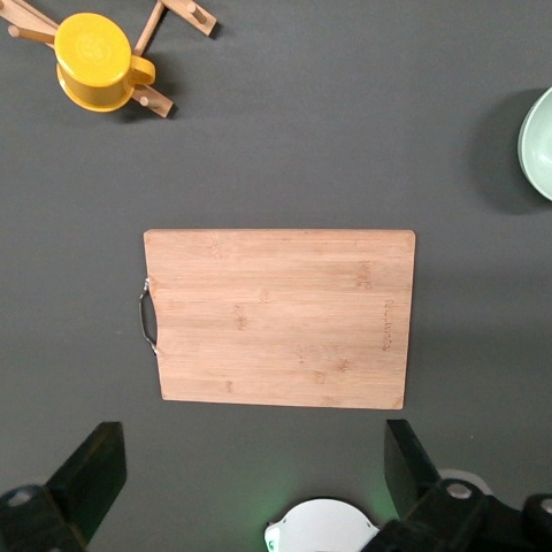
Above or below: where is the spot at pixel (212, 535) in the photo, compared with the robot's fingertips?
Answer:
below
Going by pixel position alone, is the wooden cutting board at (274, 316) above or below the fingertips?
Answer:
above
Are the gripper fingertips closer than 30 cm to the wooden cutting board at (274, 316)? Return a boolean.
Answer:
false
